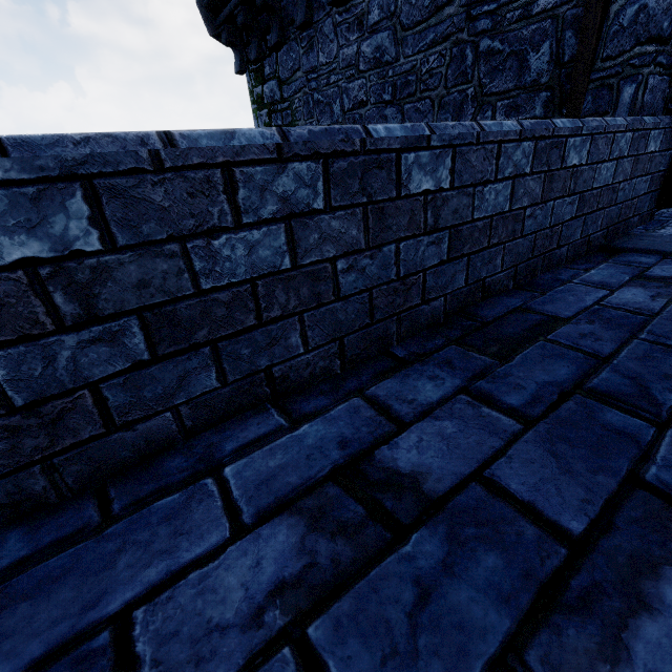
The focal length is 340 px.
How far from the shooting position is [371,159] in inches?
53.4

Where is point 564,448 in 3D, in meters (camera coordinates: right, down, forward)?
(0.74, 0.37, 1.09)

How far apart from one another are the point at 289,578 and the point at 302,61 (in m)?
7.97

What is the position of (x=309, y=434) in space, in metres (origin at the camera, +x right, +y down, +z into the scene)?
(-0.10, 0.36, 1.25)

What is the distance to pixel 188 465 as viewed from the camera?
46.0 inches

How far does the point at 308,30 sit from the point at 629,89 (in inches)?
213

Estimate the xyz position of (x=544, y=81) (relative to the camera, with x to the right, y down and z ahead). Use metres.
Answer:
(2.14, -2.62, 3.45)

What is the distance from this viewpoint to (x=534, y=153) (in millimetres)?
2008

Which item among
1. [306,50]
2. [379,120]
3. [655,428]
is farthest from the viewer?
[306,50]

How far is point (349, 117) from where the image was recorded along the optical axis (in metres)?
5.82

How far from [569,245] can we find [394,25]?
413 centimetres

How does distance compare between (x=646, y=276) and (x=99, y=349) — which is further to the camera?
(x=646, y=276)

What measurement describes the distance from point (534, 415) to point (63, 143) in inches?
66.0

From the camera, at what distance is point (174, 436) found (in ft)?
4.08

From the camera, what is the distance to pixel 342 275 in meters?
1.46

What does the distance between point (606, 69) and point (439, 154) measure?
272cm

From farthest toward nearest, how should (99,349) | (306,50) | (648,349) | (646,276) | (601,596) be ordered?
(306,50) → (646,276) → (648,349) → (99,349) → (601,596)

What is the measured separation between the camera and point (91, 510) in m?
1.04

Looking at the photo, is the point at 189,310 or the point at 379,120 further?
the point at 379,120

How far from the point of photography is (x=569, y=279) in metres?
2.43

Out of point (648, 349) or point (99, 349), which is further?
point (648, 349)

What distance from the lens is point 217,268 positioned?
1142mm

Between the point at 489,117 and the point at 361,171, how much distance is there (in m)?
3.70
